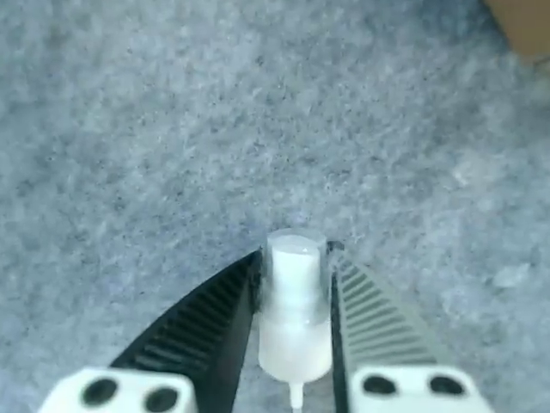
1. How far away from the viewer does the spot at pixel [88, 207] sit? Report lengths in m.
Its depth is about 0.122 metres.
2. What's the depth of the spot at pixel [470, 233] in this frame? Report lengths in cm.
11.2 centimetres from the camera.
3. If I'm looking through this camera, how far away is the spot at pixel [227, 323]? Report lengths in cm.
Approximately 9.9 centimetres.
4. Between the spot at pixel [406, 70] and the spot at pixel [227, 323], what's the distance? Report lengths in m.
Roughly 0.079 metres in a straight line.
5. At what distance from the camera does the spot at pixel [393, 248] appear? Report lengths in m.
I'd say 0.115 metres.
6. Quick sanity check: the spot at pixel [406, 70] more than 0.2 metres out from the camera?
No
